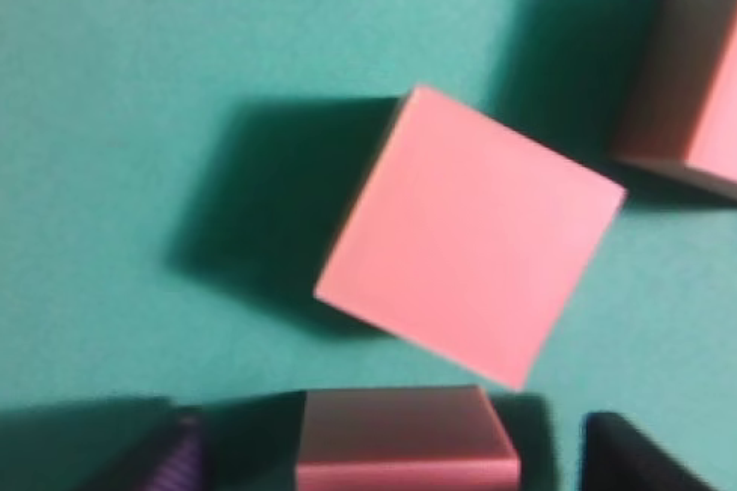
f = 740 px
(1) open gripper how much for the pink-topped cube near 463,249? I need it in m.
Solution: 0.030 meters.
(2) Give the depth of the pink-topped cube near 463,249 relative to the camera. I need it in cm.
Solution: 9.4 centimeters.
